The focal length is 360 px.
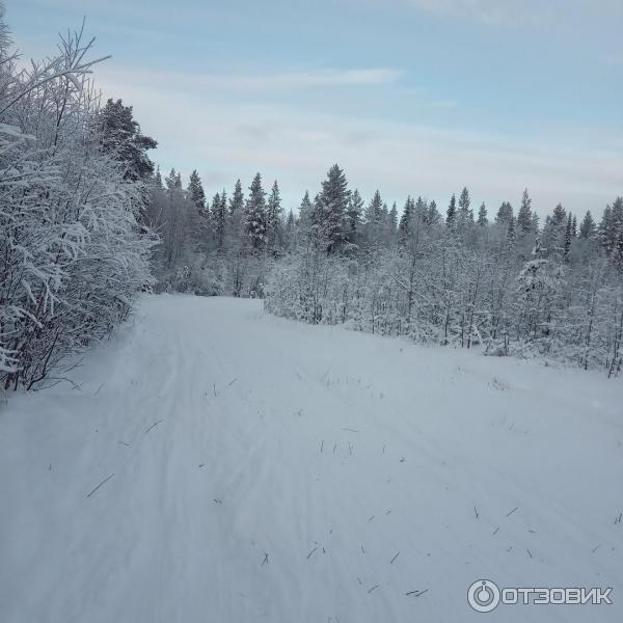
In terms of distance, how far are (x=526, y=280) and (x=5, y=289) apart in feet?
81.4

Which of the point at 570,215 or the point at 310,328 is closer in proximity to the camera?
the point at 310,328

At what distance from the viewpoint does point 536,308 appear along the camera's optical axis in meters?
21.8

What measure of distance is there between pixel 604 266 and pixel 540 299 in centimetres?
387

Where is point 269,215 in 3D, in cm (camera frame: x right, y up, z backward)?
(-655, 1497, -5534)

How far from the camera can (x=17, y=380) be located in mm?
5598

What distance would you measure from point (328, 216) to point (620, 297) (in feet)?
88.1

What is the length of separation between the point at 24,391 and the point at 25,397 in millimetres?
293

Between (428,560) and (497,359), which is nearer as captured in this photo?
(428,560)

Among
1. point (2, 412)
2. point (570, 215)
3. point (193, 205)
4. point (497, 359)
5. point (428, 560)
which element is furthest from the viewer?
point (570, 215)

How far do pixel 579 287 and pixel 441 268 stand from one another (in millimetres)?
11750

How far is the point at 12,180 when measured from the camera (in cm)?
427

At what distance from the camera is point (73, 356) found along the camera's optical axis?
28.0ft

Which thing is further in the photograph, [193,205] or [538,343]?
[193,205]

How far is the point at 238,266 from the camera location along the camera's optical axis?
4525 cm

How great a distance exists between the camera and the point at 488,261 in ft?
67.4

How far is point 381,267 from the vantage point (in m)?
21.9

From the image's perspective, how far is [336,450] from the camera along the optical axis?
5898mm

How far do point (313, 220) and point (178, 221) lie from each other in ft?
52.2

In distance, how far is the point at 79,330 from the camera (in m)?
8.40

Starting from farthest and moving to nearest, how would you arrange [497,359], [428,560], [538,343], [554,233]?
[554,233] > [538,343] > [497,359] > [428,560]

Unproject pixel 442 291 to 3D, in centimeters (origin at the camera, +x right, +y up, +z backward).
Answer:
(713, 110, -1928)

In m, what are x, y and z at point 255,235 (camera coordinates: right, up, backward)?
(-7.95, 10.92, -50.81)
